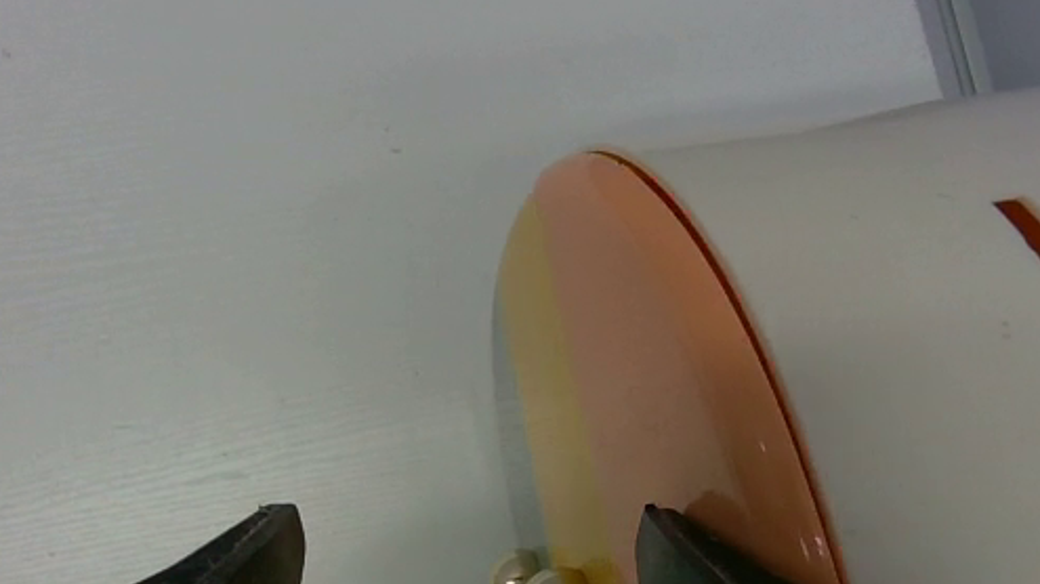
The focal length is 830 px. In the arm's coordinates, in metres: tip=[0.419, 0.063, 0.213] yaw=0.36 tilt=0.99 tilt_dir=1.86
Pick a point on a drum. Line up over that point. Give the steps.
Drum: pixel (893, 328)
Spot straight below the gripper: (425, 523)
Offset right in the image: about 0.063 m
Offset up in the image: about 0.030 m
Image right, in the arm's axes = (cos(yaw), sin(yaw)) = (cos(0.36), sin(0.36)) = (0.936, 0.352)
Image up, in the arm's axes = (-sin(yaw), cos(yaw)) = (-0.352, 0.936)
Move = offset right * image right + offset up * image up = 0.063 * (0.936, 0.352) + 0.030 * (-0.352, 0.936) = (0.048, 0.050) m
New position = tip + move = (0.419, 0.063) + (0.048, 0.050) = (0.467, 0.113) m
Distance to move = sqrt(0.048^2 + 0.050^2) = 0.069 m
Lined up before the move (within 0.02 m)? 0.069 >= 0.02, so no
